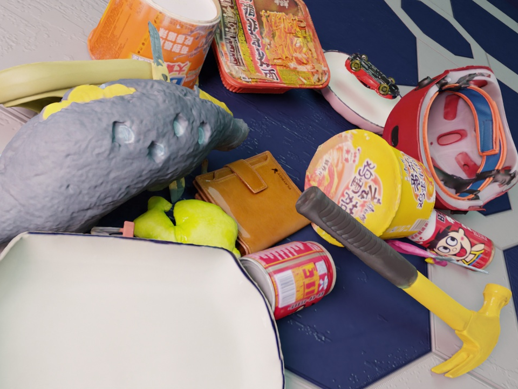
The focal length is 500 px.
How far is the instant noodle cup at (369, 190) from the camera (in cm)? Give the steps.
Edges: (318, 147), (428, 219)
Real size across the view ≈ 16.3 cm
Size in the image = √((428 - 318)² + (219 - 147)²) = 131 px
Distance = focal length × real size / size in the image = 500 × 16.3 / 131 = 62.2 cm
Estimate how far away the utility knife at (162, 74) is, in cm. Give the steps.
Edges: (150, 21), (177, 201)
Real size across the view ≈ 19.2 cm
Size in the image = √((177 - 150)² + (201 - 21)²) = 182 px
Distance = focal length × real size / size in the image = 500 × 19.2 / 182 = 52.7 cm
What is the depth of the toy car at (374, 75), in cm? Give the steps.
Edges: (348, 56), (396, 97)
Real size across the view ≈ 10.7 cm
Size in the image = √((396 - 348)² + (97 - 56)²) = 63 px
Distance = focal length × real size / size in the image = 500 × 10.7 / 63 = 84.9 cm
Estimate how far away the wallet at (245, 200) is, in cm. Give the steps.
Edges: (229, 163), (276, 243)
Real size across the view ≈ 10.6 cm
Size in the image = √((276 - 229)² + (243 - 163)²) = 93 px
Distance = focal length × real size / size in the image = 500 × 10.6 / 93 = 57.0 cm
